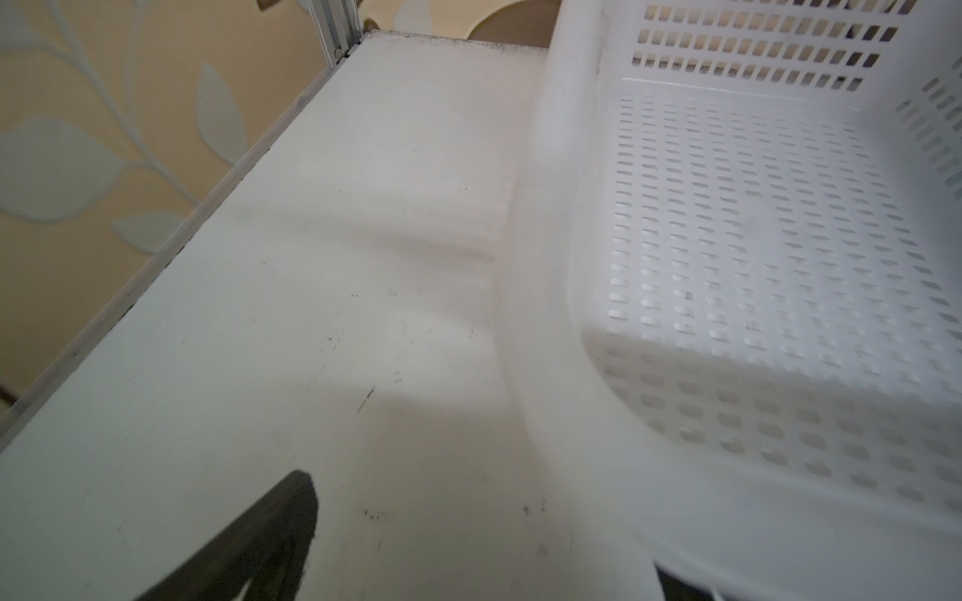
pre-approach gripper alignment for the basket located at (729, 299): 13 centimetres to the right, then 1 centimetre up
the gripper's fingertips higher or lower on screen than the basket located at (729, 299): lower
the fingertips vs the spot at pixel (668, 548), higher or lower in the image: higher
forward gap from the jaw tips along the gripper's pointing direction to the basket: 9 centimetres
